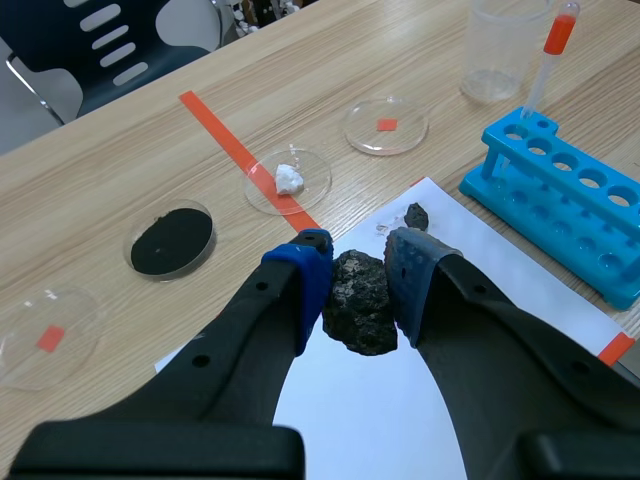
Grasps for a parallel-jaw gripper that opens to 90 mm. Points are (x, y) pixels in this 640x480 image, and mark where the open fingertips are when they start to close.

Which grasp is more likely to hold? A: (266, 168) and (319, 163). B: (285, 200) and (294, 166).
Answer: B

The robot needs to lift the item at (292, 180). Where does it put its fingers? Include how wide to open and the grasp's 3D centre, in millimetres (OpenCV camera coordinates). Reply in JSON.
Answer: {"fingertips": [[267, 184], [312, 178]], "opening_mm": 47, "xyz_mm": [-34, -67, 403]}

